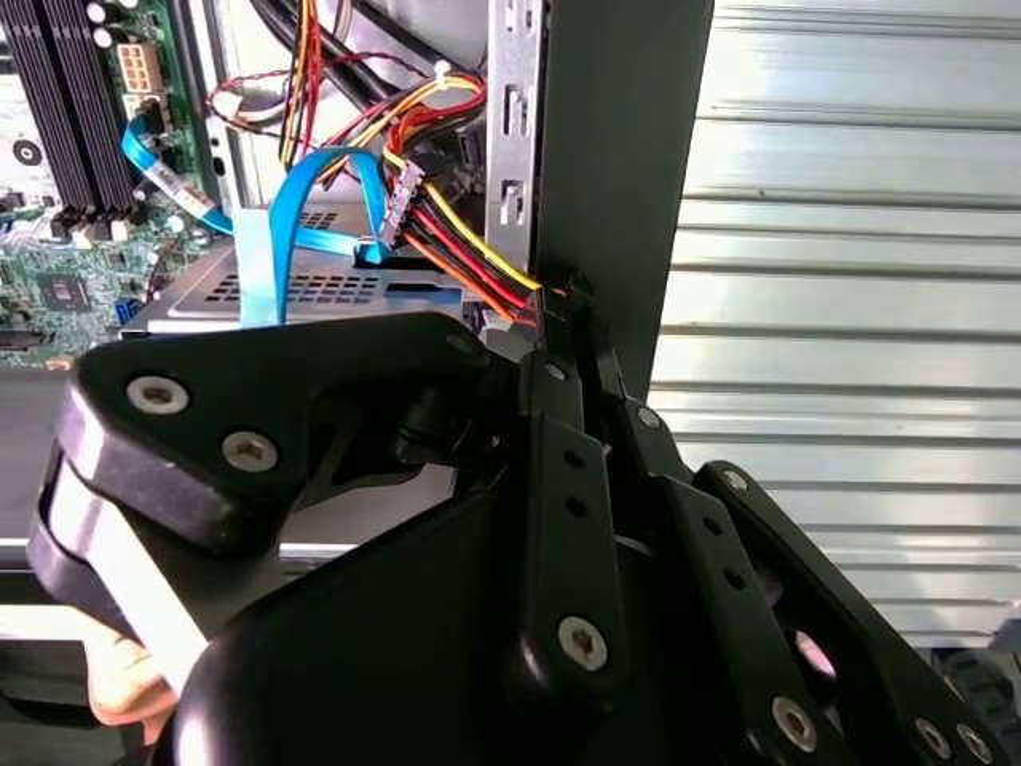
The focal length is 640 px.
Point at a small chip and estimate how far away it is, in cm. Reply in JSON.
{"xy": [66, 294], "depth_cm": 33.4}
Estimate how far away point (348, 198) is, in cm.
31.9
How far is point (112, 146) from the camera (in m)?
0.291
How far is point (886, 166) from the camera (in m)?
0.325
